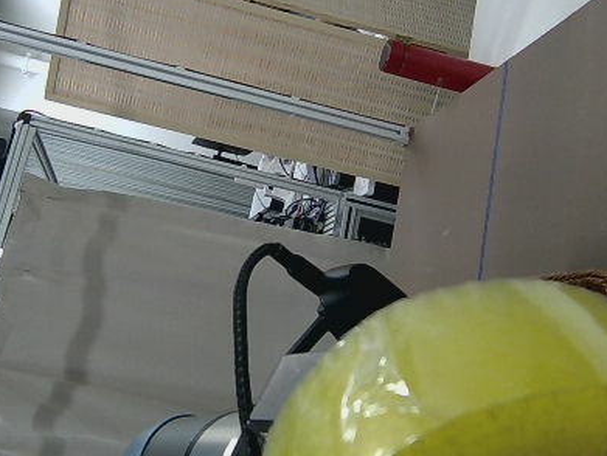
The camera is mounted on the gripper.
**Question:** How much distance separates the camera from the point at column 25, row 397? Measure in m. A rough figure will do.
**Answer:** approximately 1.9 m

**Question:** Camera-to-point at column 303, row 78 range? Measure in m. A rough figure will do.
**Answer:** approximately 1.9 m

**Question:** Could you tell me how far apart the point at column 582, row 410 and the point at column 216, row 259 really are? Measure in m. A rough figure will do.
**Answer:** approximately 1.9 m

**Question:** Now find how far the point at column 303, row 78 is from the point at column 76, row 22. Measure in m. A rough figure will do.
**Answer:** approximately 0.6 m

